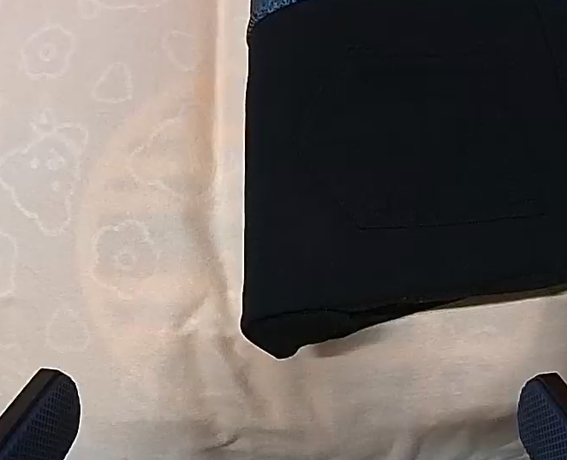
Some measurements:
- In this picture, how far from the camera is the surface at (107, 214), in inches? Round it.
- 13 inches.
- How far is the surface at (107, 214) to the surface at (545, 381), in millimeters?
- 294 millimeters.
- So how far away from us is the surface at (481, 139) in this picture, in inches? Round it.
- 9 inches.
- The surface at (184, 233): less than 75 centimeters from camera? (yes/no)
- Yes.
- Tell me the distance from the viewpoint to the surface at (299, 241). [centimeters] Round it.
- 24 centimeters.
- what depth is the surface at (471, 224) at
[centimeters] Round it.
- 23 centimeters.
